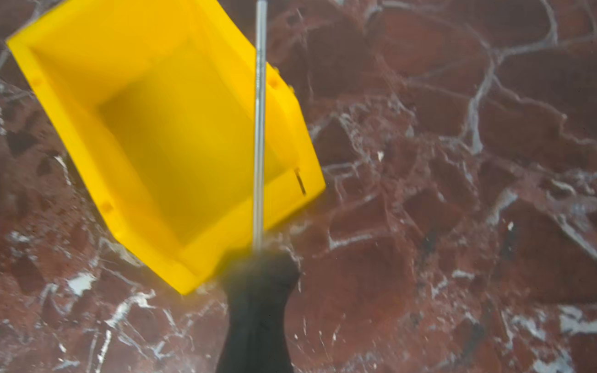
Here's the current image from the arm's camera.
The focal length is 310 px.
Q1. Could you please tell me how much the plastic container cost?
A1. Sorry, the photo can't tell me that.

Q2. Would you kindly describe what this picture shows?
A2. An empty yellow plastic bin sits on a reddish-brown marbled surface with white veins, with a thin metal rod on a dark base in front of it.

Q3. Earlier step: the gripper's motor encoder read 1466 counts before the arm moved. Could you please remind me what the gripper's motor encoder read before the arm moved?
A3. The motor encoder read 1466 counts.

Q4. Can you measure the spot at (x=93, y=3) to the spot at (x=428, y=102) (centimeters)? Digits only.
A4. 25.0

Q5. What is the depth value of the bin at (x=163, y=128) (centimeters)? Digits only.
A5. 24.6

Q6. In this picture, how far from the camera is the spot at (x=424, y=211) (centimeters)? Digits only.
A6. 24.9

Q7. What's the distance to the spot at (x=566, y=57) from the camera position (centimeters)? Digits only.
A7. 28.6

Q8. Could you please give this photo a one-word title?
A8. Workspace

